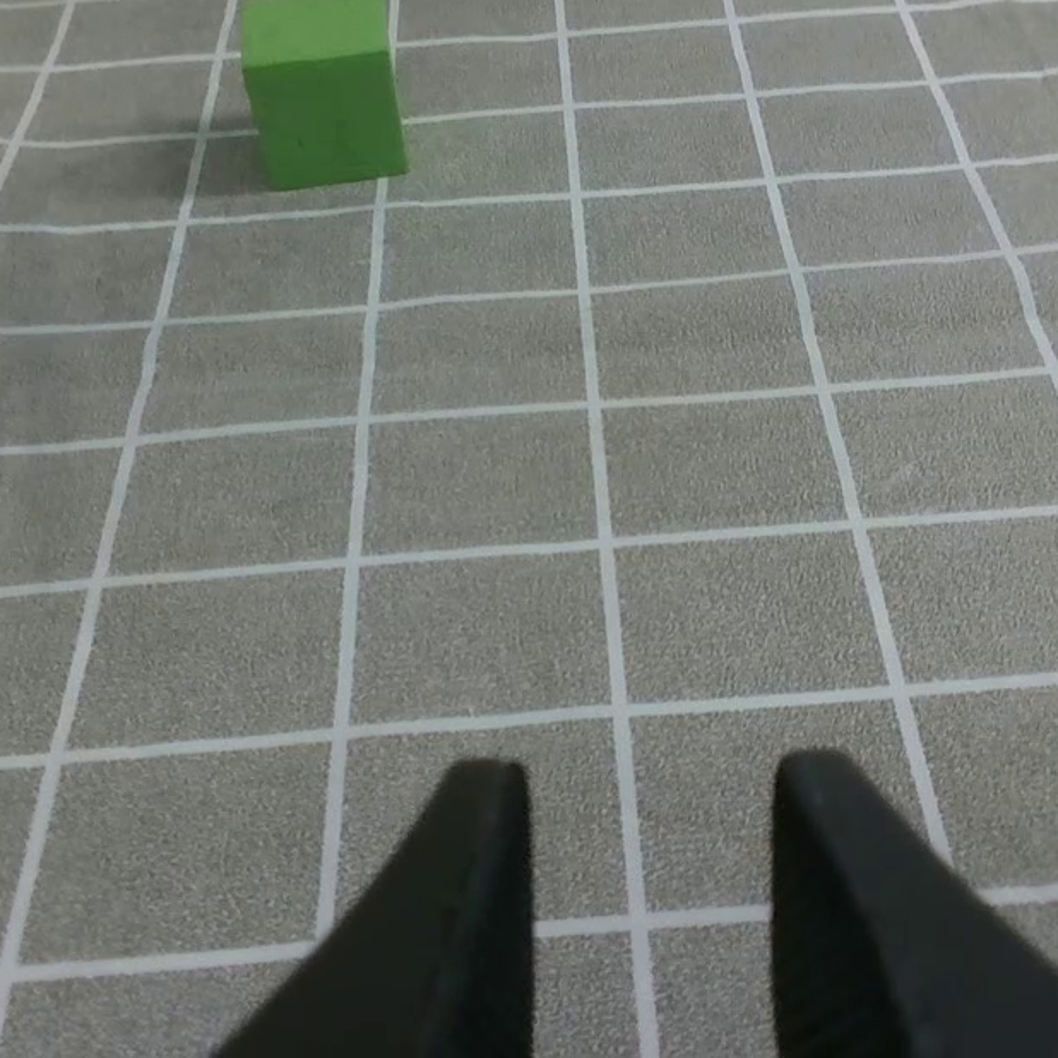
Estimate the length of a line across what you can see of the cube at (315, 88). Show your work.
True size ≈ 3.3 cm
Edges: (248, 97), (394, 78)
Apparent size = sqrt((394 - 248)^2 + (97 - 78)^2) = 147 px
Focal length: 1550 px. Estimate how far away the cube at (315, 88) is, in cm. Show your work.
Depth = focal length * true size / apparent size = 1550 * 3.3 / 147 = 34.8 cm
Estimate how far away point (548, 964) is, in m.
0.229
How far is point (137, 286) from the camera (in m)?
0.350
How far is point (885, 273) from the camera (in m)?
0.339
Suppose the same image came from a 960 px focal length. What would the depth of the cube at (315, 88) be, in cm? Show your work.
Depth = focal length * true size / apparent size = 960 * 3.3 / 147 = 21.6 cm
